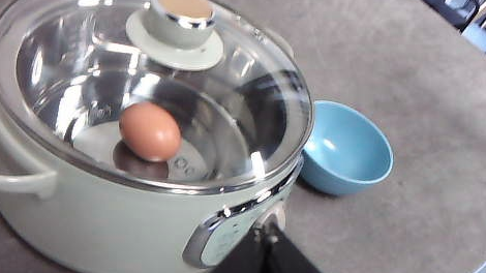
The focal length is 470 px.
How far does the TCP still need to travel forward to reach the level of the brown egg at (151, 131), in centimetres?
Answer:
The brown egg at (151, 131) is 24.5 centimetres ahead.
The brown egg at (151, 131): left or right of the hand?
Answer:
Left!
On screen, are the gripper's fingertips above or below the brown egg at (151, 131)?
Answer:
In the photo, the gripper's fingertips are below the brown egg at (151, 131).
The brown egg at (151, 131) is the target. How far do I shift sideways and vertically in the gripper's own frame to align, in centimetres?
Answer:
The gripper should go 9.2 centimetres to the left and 5.2 centimetres down.
